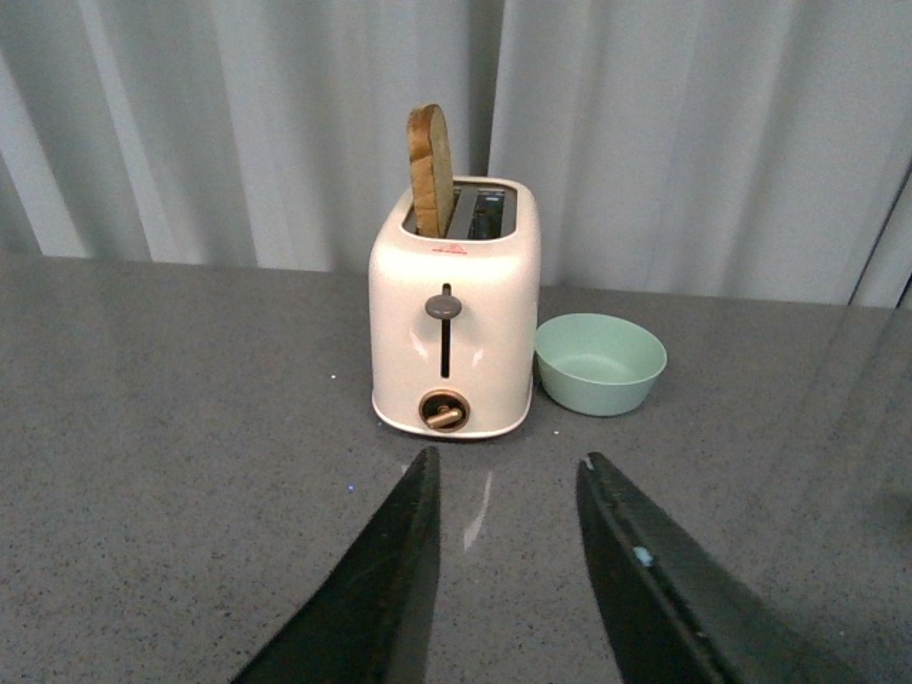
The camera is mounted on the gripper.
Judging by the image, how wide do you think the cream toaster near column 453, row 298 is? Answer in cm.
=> 12.1
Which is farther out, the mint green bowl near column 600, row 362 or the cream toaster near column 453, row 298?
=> mint green bowl
